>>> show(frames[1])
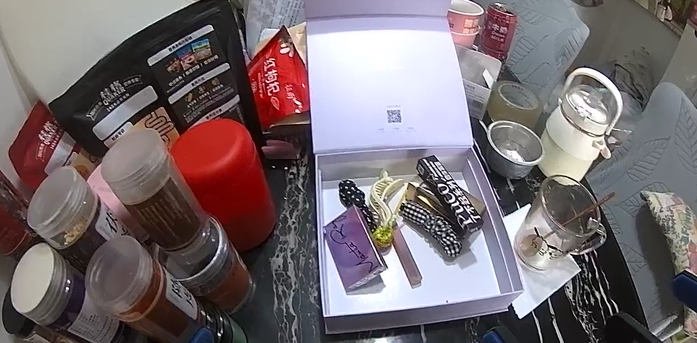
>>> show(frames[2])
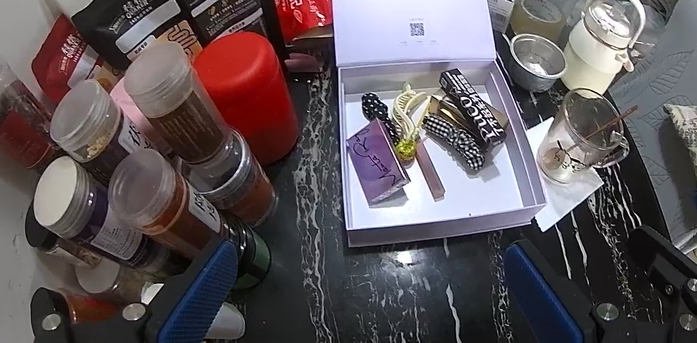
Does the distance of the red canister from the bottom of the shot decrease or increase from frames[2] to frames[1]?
decrease
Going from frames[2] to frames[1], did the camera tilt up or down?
up
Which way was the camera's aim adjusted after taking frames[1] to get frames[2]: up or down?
down
